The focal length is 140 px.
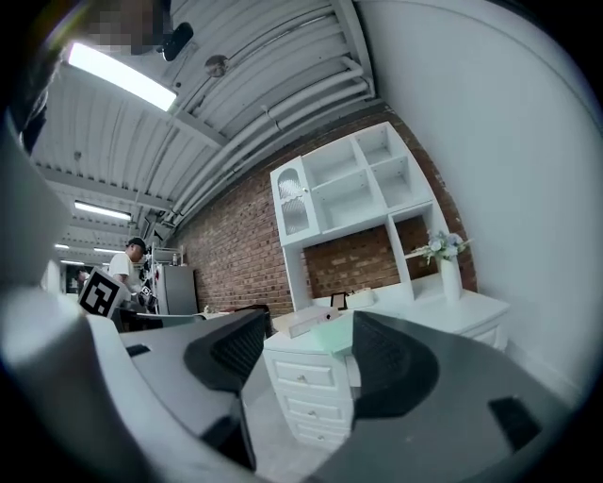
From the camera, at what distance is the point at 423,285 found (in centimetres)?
74.5

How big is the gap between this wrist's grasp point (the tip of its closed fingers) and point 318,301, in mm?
1053

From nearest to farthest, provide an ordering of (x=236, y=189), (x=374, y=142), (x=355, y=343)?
(x=355, y=343) → (x=374, y=142) → (x=236, y=189)

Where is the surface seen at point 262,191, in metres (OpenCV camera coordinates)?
(-0.500, -0.593, 1.572)

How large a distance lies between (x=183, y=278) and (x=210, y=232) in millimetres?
924

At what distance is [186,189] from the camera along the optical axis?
6.392ft

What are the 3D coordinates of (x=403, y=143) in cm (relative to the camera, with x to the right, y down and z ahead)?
(63.3, -63.6, 69.7)

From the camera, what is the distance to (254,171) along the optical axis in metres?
1.694

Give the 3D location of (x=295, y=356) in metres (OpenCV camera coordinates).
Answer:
(-0.038, 0.441, 0.467)

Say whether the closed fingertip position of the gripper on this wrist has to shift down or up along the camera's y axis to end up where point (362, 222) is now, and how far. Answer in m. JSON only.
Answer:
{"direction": "up", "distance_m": 0.172}

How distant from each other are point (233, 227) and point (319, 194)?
1.289 metres

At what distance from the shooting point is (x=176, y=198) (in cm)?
211.6

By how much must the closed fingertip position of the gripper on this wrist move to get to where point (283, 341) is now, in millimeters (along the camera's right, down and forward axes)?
(-93, 395, 457)

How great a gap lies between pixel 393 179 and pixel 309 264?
0.953 metres

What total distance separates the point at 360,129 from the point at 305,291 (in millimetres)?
1577

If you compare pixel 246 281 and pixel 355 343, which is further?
pixel 246 281

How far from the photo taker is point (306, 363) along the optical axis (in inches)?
17.46

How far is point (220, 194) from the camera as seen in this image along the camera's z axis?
6.564ft

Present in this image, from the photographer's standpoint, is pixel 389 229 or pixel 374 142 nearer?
pixel 389 229

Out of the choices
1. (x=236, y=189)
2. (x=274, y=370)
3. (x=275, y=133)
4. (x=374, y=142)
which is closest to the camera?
(x=274, y=370)

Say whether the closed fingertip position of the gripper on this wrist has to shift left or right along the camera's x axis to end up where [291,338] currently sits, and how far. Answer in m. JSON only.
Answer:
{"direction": "left", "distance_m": 0.056}

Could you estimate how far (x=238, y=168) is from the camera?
1.647 m

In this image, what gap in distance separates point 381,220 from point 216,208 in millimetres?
2258

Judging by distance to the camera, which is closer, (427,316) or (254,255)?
(427,316)

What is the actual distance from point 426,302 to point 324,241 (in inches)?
30.15

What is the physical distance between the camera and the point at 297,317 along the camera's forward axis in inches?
29.05

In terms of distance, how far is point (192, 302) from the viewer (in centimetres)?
191.3
